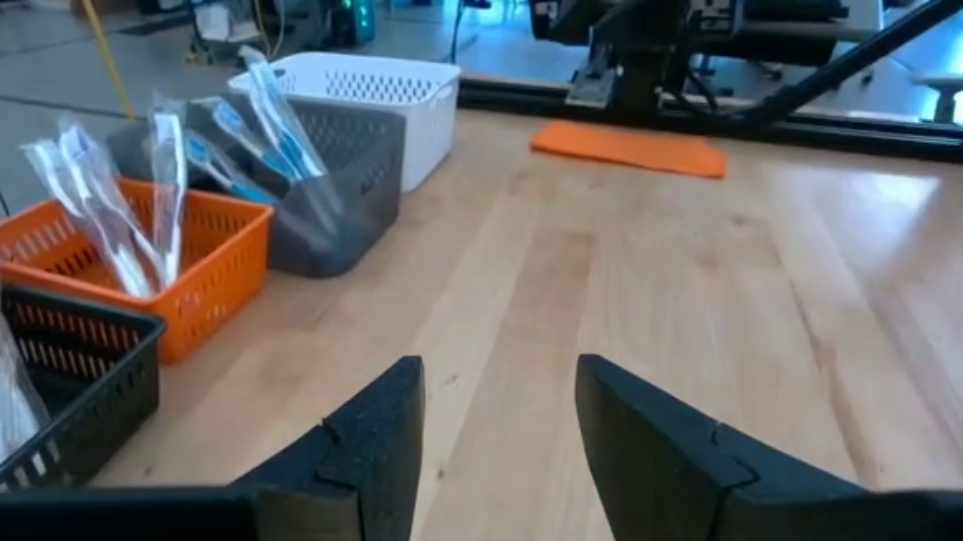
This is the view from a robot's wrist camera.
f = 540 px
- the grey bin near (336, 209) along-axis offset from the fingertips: 253 millimeters
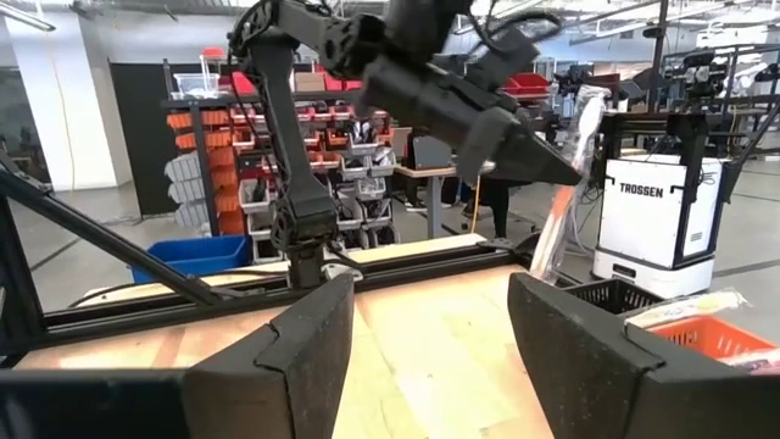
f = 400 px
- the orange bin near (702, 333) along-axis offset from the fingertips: 231 millimeters
